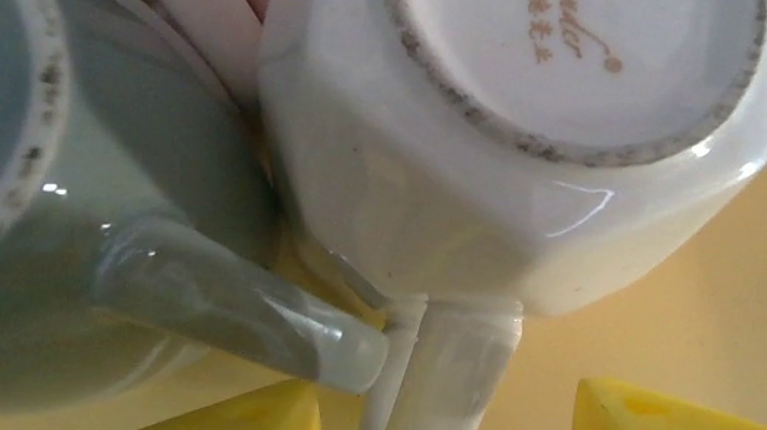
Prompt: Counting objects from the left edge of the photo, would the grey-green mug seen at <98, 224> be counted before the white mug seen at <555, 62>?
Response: Yes.

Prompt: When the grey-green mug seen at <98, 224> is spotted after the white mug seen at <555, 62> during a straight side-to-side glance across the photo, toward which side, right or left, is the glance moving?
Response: Left.

